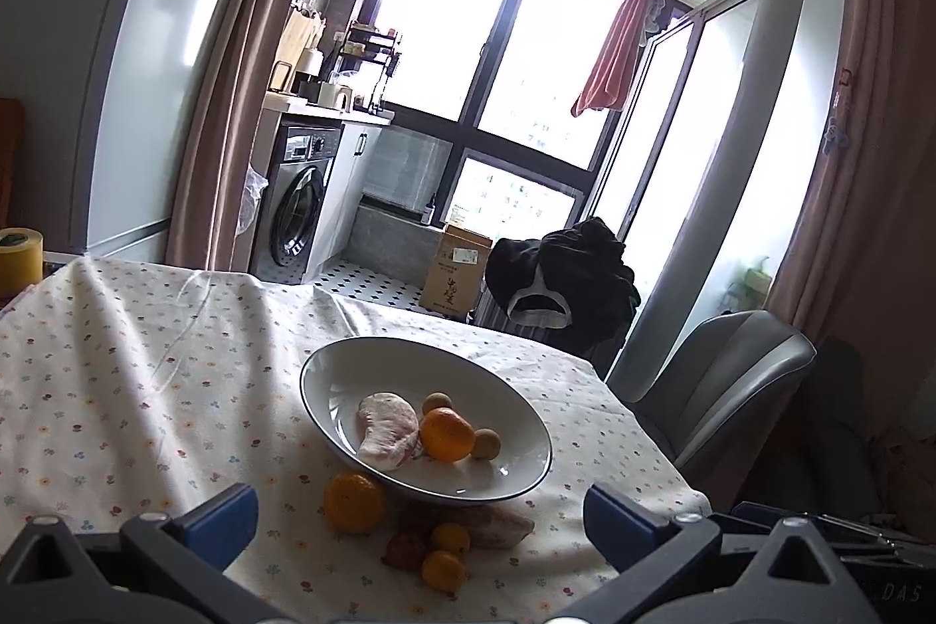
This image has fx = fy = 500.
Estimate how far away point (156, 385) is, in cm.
34.9
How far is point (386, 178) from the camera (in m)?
2.91
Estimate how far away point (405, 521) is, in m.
0.31
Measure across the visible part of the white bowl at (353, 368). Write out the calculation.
Actual size ≈ 20.3 cm
Edge pixels: (302, 371), (547, 472)
Apparent size = √((547 - 302)² + (472 - 371)²) = 265 px
